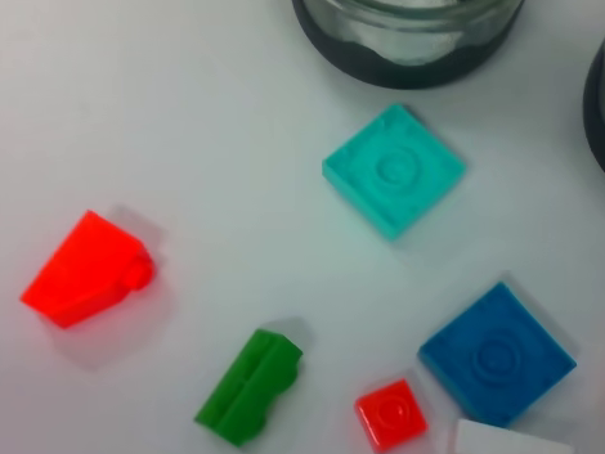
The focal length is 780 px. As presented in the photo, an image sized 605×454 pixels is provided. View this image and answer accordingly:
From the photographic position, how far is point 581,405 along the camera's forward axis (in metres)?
0.22

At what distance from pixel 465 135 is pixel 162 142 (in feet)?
0.32

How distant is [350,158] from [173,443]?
0.322 ft

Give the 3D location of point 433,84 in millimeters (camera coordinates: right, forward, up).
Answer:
(42, 248, 45)

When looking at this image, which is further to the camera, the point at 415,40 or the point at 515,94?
the point at 515,94

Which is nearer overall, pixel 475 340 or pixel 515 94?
pixel 475 340

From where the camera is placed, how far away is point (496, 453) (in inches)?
7.97

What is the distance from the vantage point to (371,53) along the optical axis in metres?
0.23

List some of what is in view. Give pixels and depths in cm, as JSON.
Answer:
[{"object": "blue block", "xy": [498, 355], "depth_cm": 21.6}]

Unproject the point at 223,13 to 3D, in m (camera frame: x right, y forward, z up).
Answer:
(-0.027, 0.271, 0.072)

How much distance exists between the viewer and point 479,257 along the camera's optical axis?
236 mm

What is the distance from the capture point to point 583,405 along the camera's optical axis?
219 millimetres

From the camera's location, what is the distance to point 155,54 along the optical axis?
26.6 centimetres

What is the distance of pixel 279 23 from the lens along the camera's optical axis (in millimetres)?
269

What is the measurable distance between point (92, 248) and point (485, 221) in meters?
0.12

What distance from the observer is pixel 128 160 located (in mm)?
252

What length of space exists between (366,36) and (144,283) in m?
0.10

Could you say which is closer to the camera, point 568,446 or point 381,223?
point 568,446
